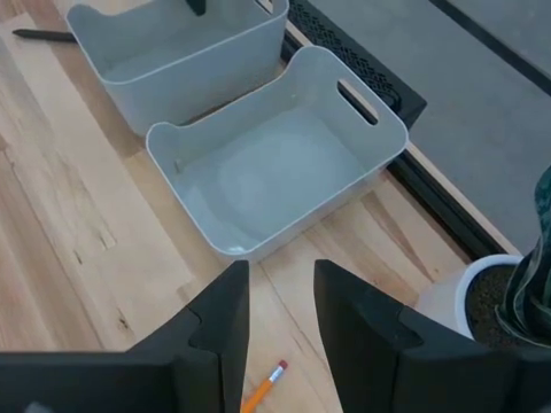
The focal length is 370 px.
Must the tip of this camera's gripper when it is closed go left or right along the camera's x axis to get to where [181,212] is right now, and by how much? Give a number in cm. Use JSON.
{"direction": "left", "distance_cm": 9.5}

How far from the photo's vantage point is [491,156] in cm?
149.9

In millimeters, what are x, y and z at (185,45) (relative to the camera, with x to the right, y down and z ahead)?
(-111, -198, 450)

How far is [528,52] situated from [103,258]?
6.777ft

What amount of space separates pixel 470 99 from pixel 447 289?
5.109 ft

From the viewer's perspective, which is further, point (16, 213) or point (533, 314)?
point (16, 213)

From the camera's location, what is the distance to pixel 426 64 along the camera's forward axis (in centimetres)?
166.8

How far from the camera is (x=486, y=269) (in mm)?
292

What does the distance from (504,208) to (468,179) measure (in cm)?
15.5

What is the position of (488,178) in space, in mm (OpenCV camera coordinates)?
(793, -105, 1457)

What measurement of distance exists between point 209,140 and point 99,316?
0.638ft

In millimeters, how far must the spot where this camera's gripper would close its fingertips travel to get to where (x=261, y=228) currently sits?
256

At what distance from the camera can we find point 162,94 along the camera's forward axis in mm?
331

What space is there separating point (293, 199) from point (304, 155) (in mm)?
53

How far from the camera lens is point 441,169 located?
1.454m

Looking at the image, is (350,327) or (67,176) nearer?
(350,327)

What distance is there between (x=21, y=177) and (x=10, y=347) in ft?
0.554

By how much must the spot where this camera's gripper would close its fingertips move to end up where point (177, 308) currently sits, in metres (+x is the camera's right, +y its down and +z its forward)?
(-0.090, 0.072, 0.218)

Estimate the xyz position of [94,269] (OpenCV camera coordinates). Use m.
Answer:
(-0.169, 0.058, 0.334)

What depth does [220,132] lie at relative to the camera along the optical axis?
37.5 centimetres

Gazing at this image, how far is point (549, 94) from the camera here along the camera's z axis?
1.670 meters

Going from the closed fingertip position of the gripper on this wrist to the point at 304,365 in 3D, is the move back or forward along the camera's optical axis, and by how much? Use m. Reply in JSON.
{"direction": "forward", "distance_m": 0.210}

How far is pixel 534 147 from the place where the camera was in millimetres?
1540

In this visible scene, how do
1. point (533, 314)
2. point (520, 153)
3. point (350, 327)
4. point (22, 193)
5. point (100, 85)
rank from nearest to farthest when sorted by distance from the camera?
point (350, 327) < point (533, 314) < point (22, 193) < point (100, 85) < point (520, 153)

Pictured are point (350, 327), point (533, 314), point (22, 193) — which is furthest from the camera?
point (22, 193)

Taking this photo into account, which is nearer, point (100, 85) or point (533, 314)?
point (533, 314)

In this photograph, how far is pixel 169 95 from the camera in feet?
1.108
